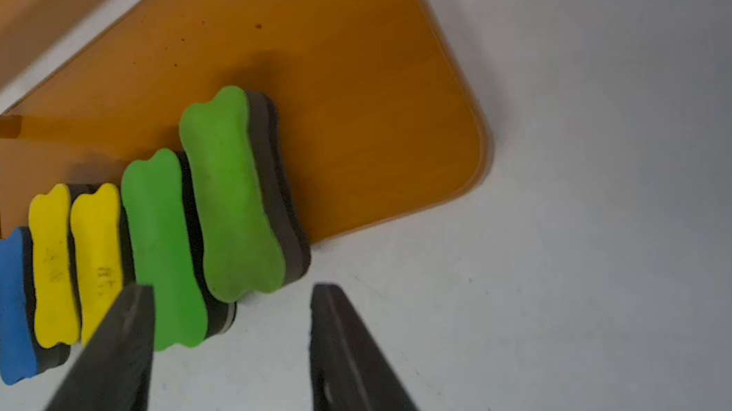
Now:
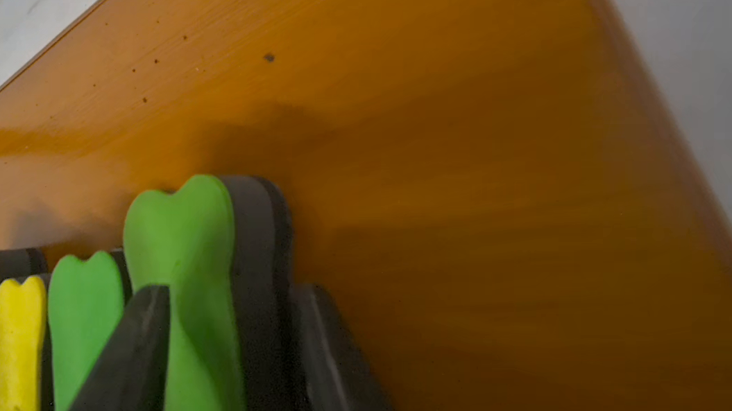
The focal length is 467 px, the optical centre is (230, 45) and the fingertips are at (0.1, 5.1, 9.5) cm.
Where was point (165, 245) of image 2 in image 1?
[208, 129]
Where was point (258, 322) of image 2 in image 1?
[264, 155]
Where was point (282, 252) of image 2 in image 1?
[272, 126]
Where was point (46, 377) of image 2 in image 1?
[124, 238]
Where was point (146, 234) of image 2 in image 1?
[195, 127]
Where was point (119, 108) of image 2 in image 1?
[155, 74]
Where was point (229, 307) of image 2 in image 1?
[249, 147]
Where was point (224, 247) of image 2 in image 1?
[244, 118]
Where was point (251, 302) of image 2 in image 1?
[261, 142]
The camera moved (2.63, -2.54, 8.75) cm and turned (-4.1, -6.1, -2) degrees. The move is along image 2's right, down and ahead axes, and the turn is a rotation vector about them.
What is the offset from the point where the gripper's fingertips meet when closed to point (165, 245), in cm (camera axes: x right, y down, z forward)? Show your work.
In image 1: (208, 129)
Lens distortion: small
Corrected for the turn = (208, 129) rotated by (4.1, 6.1, 2) degrees = (255, 95)
Shift in y = 95 - 245 = -150 px
Pixels from centre = 95 - 45 = 50 px
Depth = (focal length * move down - pixels from centre * move ahead) / shift = (467 * (-2.54) - 50 * 8.75) / (-150) = (-1186.18 - 437.5) / (-150) = -1623.68 / (-150) = 10.8 cm
Right of the camera ≈ -1.5 cm
Down from the camera ≈ 4.4 cm
Offset = (right, down, depth) - fingertips = (-1.5, 4.4, 10.8) - (0.1, 5.1, 9.5) = (-1.6, -0.7, 1.3) cm
Would the fingertips close on that exact spot? no
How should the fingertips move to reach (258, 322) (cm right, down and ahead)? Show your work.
In image 1: (264, 155)
Lens distortion: small
Corrected for the turn = (264, 155) rotated by (4.1, 6.1, 2) degrees = (310, 123)
Shift in y = 123 - 322 = -199 px
Pixels from centre = 123 - 45 = 78 px
Depth = (focal length * move down - pixels from centre * move ahead) / shift = (467 * (-2.54) - 78 * 8.75) / (-199) = (-1186.18 - 682.5) / (-199) = -1868.68 / (-199) = 9.4 cm
Right of the camera ≈ 0.6 cm
Down from the camera ≈ 5.2 cm
Offset = (right, down, depth) - fingertips = (0.6, 5.2, 9.4) - (0.1, 5.1, 9.5) = (0.5, 0.1, -0.1) cm
Would the fingertips close on that exact spot? yes
